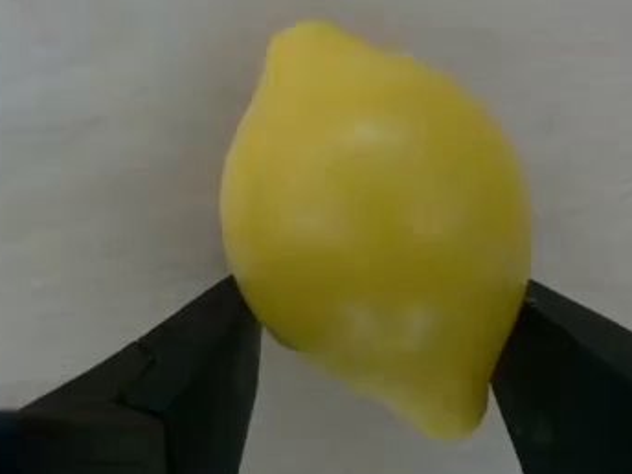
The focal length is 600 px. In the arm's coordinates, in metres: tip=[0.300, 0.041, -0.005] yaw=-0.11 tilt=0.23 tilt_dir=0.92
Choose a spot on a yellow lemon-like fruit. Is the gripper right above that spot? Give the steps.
Yellow lemon-like fruit: pixel (375, 203)
Where the gripper would land: (356, 291)
Offset right in the picture: about -0.002 m
Offset up in the picture: about 0.020 m
Picture right, in the arm's axes = (cos(yaw), sin(yaw)) = (cos(-0.11), sin(-0.11)) = (0.994, -0.110)
Picture up, in the arm's axes = (-sin(yaw), cos(yaw)) = (0.110, 0.994)
Move = offset right * picture right + offset up * picture up = -0.002 * (0.994, -0.110) + 0.020 * (0.110, 0.994) = (0.000, 0.020) m
Target = tip + move = (0.300, 0.041) + (0.000, 0.020) = (0.300, 0.061) m
Length of the move = sqrt(0.000^2 + 0.020^2) = 0.02000 m
Lined up (within 0.02 m)? 0.02000 >= 0.02, so no
